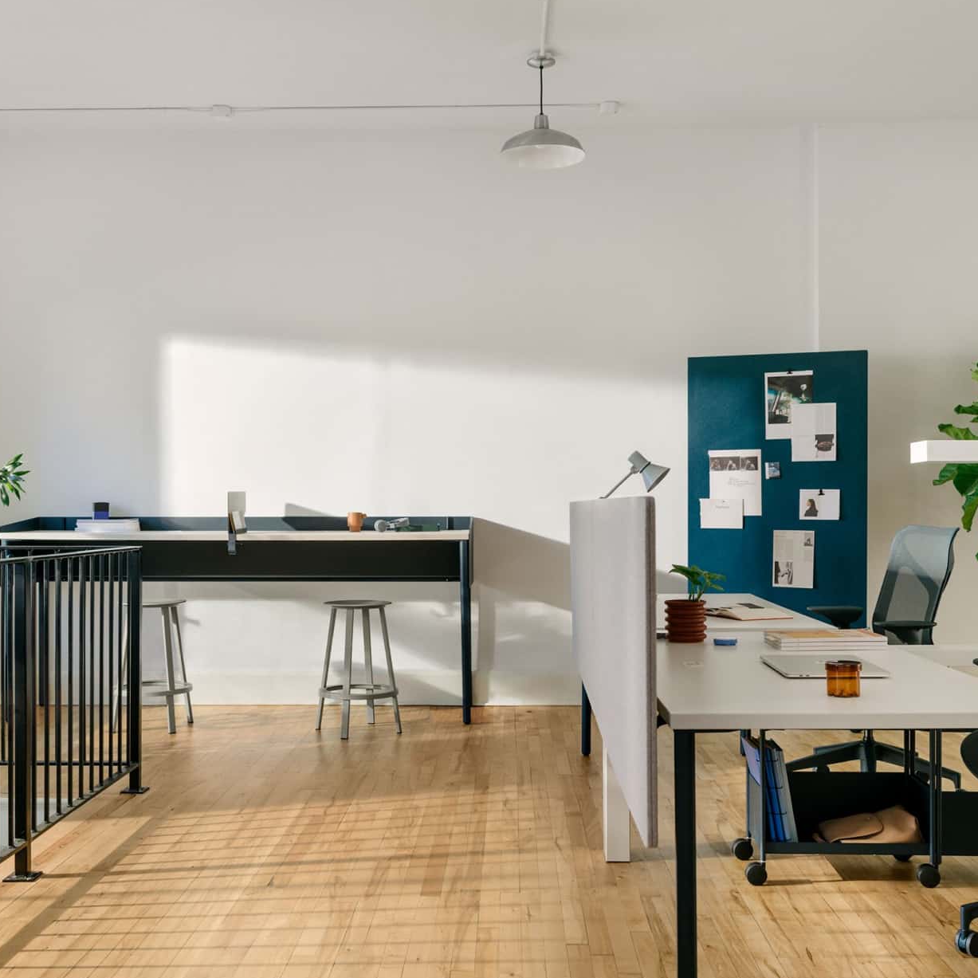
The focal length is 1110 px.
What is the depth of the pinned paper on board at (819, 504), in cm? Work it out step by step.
Edge pixels: (798, 504), (840, 504)
Physical size ≈ 21.0 cm
Size in the image = 840 - 798 = 42 px
Distance from the camera = focal length * physical size / size in the image = 1110 * 21.0 / 42 = 555.0 cm
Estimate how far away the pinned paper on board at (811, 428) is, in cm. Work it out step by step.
Edge pixels: (813, 402), (813, 462)
Physical size ≈ 29.8 cm
Size in the image = 462 - 402 = 60 px
Distance from the camera = focal length * physical size / size in the image = 1110 * 29.8 / 60 = 551.3 cm
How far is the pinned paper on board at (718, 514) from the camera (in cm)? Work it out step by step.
Edge pixels: (699, 514), (743, 514)
Physical size ≈ 22.7 cm
Size in the image = 743 - 699 = 44 px
Distance from the camera = focal length * physical size / size in the image = 1110 * 22.7 / 44 = 572.7 cm
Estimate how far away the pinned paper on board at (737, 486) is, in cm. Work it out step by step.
Edge pixels: (744, 448), (744, 517)
Physical size ≈ 35.1 cm
Size in the image = 517 - 448 = 69 px
Distance from the camera = focal length * physical size / size in the image = 1110 * 35.1 / 69 = 564.7 cm
